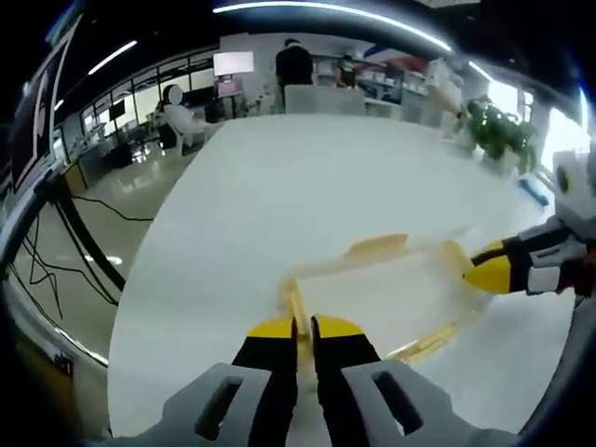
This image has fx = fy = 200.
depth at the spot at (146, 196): 75.6 inches
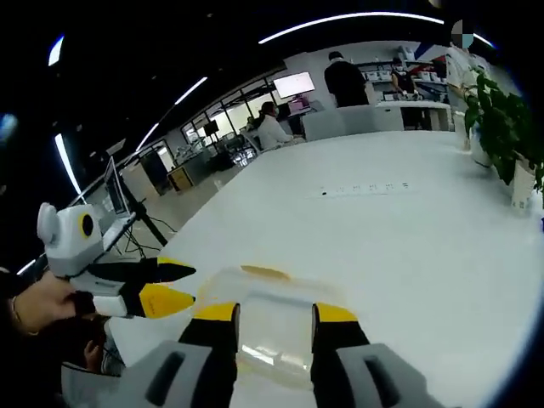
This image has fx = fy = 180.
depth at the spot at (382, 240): 9.2 inches
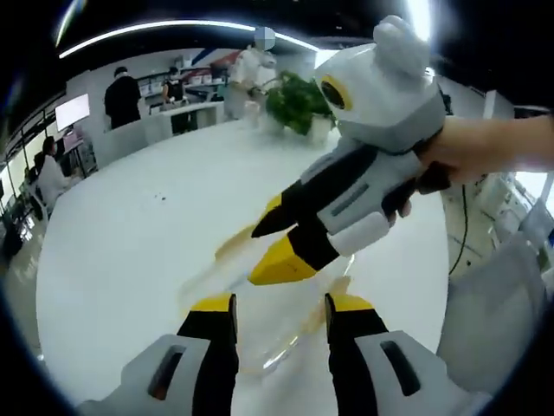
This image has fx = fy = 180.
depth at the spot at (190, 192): 15.3 inches
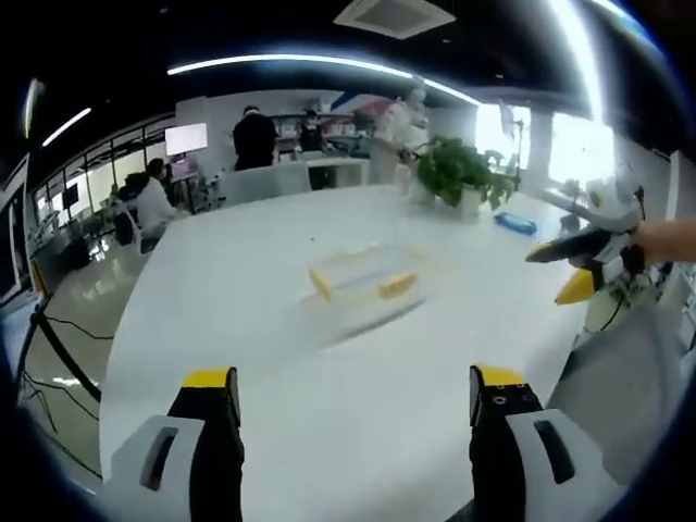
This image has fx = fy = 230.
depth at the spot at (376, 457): 6.3 inches
